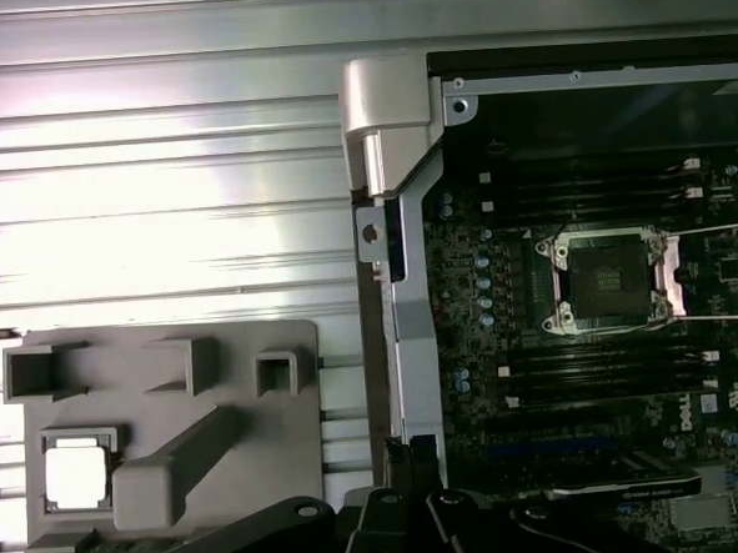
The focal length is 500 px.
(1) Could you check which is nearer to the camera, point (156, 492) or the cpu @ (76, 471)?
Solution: point (156, 492)
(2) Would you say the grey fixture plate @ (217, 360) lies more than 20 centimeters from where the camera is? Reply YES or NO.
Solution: YES
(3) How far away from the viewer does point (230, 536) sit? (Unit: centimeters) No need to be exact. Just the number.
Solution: 9
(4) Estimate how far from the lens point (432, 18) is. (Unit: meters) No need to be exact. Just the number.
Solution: 0.38
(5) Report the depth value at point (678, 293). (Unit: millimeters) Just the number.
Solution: 341
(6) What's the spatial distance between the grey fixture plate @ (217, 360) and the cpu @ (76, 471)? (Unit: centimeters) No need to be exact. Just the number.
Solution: 12
